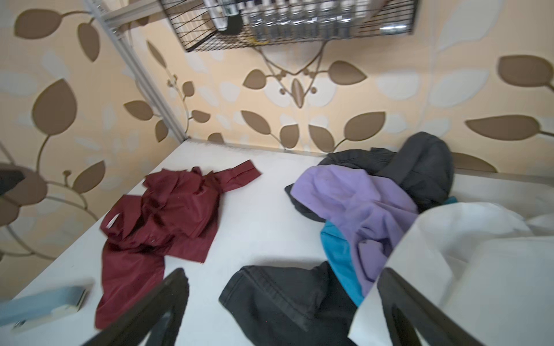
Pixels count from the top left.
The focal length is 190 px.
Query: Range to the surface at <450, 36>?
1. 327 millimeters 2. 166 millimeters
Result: 1
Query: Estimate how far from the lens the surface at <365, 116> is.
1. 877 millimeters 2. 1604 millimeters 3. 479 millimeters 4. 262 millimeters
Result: 3
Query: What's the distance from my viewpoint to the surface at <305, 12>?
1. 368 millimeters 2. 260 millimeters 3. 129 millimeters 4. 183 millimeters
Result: 2
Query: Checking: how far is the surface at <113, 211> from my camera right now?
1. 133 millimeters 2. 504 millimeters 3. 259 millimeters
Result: 2
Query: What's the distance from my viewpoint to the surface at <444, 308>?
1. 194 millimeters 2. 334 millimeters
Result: 1
